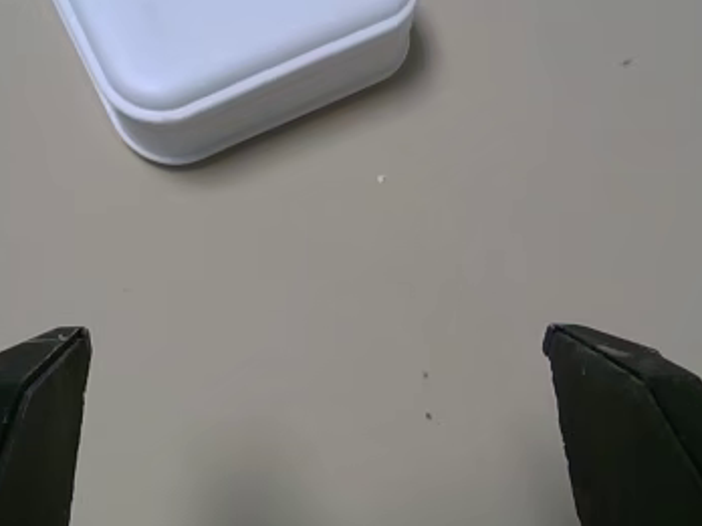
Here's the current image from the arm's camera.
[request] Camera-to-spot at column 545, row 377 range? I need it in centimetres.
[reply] About 19.7 centimetres.
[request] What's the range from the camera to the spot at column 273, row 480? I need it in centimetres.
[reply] About 18.2 centimetres.
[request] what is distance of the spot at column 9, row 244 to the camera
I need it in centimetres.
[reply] About 19.9 centimetres.
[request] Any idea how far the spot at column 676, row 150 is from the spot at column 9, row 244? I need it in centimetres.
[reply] About 17.5 centimetres.
